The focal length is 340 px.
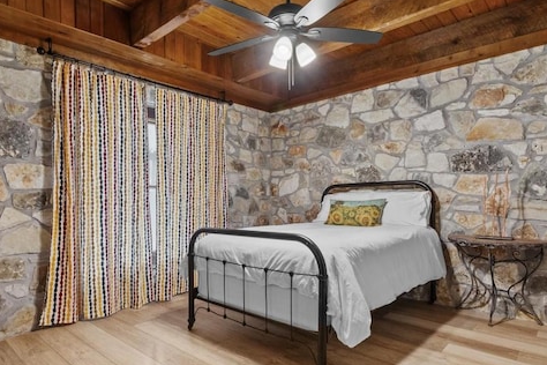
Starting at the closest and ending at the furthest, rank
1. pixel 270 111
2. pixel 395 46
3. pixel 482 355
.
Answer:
pixel 482 355, pixel 395 46, pixel 270 111

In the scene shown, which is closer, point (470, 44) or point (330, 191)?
point (470, 44)

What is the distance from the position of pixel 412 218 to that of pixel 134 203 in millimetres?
2497

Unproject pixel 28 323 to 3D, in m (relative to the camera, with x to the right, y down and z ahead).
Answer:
(-1.81, 1.05, 2.52)

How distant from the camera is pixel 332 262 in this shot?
1.82m

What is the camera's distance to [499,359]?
2.07 metres

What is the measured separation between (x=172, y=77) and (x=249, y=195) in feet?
5.31

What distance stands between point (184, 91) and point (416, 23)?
229 centimetres

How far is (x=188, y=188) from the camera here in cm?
356

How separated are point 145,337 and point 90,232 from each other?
0.98m

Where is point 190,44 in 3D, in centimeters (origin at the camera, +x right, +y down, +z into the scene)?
(-78, -130, 329)

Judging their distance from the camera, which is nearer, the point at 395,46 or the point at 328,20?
the point at 328,20

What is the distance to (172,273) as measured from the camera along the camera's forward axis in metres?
3.40

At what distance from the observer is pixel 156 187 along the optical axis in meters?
3.35

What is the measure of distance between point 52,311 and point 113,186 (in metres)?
1.05

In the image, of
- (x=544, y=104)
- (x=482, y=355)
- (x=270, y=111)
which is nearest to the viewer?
(x=482, y=355)

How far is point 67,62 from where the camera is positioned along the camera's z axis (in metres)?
2.74

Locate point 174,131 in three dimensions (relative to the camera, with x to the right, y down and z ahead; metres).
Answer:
(-0.99, -0.51, 3.47)

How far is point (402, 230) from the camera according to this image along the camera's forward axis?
107 inches

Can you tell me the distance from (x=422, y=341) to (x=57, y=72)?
131 inches

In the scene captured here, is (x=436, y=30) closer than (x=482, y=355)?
No

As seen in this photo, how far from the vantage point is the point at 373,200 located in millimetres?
3250

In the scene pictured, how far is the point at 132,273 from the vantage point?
3074mm
